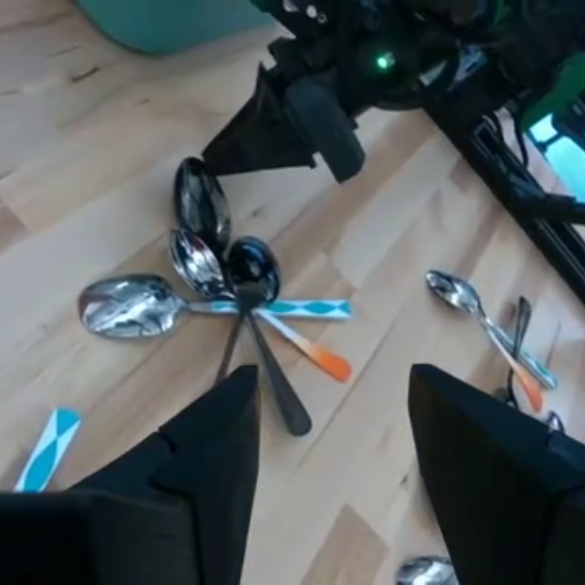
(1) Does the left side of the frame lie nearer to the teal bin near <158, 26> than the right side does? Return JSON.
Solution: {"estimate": "yes"}
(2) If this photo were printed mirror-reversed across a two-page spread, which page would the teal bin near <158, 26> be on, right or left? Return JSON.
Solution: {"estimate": "right"}
